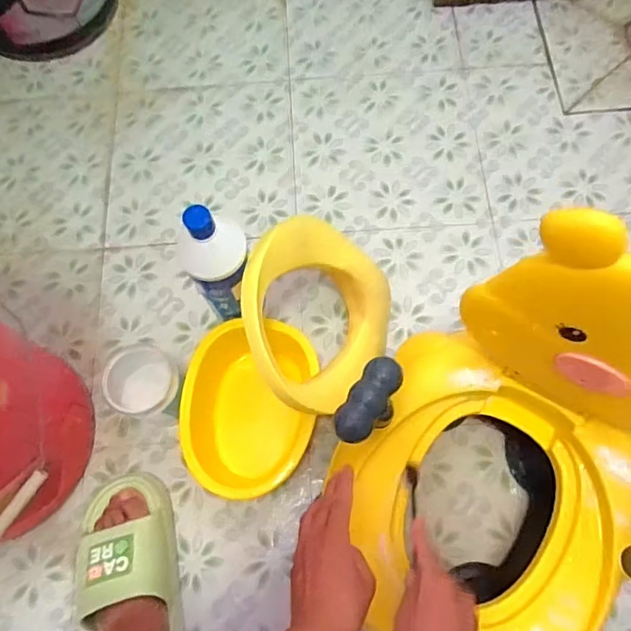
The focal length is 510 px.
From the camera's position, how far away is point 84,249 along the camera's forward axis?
2.555 feet

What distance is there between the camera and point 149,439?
70.1 cm

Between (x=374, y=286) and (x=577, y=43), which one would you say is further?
(x=577, y=43)

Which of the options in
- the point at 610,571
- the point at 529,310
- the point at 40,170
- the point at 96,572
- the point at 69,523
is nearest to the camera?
the point at 529,310

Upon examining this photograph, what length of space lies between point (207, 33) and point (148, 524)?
0.834 metres

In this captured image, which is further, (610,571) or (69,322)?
(69,322)

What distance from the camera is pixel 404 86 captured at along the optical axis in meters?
0.876

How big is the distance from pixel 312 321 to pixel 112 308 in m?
0.295

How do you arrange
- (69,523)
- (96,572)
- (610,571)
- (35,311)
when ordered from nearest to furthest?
(610,571) < (96,572) < (69,523) < (35,311)

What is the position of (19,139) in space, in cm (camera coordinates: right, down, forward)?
(-49.0, -29.2, 84.0)

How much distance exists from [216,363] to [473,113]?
1.943ft

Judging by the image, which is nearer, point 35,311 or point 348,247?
point 348,247

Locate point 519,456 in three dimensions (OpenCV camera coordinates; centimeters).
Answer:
(26.5, 18.4, 66.2)

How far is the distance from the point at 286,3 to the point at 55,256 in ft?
2.028

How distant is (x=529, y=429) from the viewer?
55.1cm

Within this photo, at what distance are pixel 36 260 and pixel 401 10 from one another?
774mm

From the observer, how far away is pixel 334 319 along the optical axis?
733mm

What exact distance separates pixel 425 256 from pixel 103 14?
716 millimetres

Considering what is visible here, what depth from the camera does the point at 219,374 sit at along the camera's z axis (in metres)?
0.684

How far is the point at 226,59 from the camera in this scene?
90.5 centimetres

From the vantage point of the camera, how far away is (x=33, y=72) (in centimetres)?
89.8

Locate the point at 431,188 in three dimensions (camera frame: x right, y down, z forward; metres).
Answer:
(0.183, -0.202, 0.804)

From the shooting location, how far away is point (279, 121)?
2.790ft
